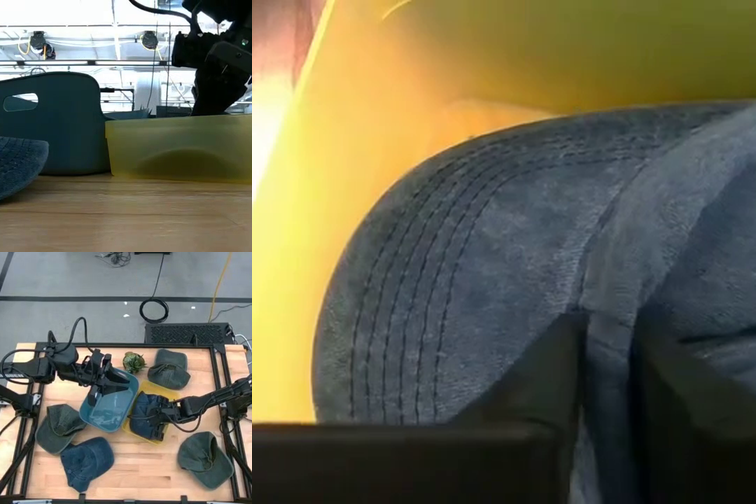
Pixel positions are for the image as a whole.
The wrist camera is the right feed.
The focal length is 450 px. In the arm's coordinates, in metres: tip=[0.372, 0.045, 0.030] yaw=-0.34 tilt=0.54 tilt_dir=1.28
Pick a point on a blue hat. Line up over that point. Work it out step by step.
Blue hat: at (660, 238)
Going straight down, the gripper lands at: (591, 332)
Offset right in the image ~ 0.013 m
Offset up in the image ~ 0.018 m
Image right, in the arm's axes = (cos(yaw), sin(yaw)) = (cos(-0.34), sin(-0.34)) = (0.943, -0.333)
Image up, in the arm's axes = (-sin(yaw), cos(yaw)) = (0.333, 0.943)
Move = offset right * image right + offset up * image up = 0.013 * (0.943, -0.333) + 0.018 * (0.333, 0.943) = (0.018, 0.013) m
Target = tip + move = (0.372, 0.045) + (0.018, 0.013) = (0.390, 0.058) m
Distance to move = sqrt(0.018**2 + 0.013**2) = 0.022 m
Lined up already (within 0.02 m)? 0.022 >= 0.02, so no
